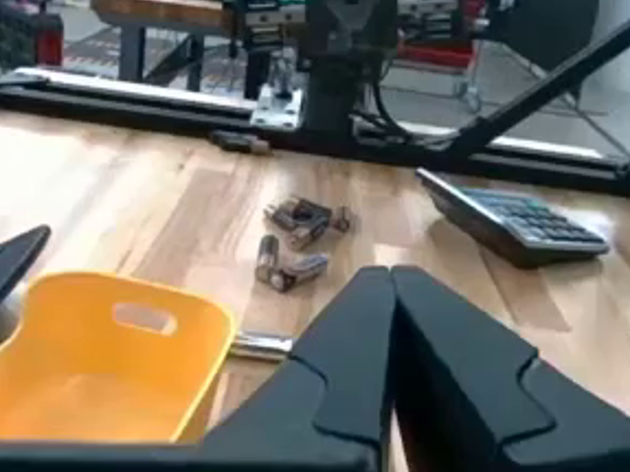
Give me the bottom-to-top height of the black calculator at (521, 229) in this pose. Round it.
0.03m
